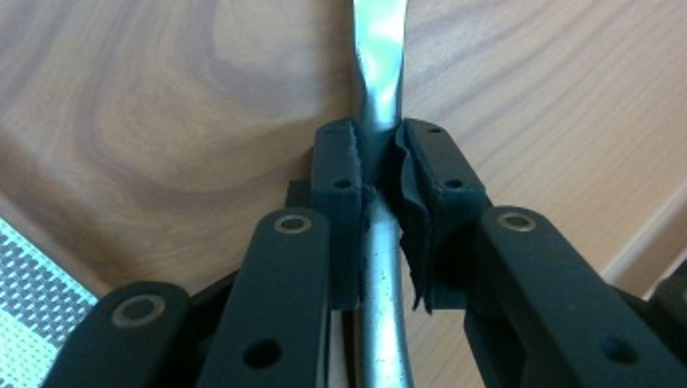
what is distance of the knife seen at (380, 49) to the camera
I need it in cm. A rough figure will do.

10 cm

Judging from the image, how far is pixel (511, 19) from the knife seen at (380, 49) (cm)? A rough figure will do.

5 cm

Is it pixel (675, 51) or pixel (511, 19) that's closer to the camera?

pixel (511, 19)

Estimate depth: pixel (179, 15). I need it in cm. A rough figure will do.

9 cm

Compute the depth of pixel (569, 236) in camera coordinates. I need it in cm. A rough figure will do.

15 cm

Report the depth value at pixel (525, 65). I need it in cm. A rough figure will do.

13 cm

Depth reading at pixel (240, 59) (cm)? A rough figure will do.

10 cm

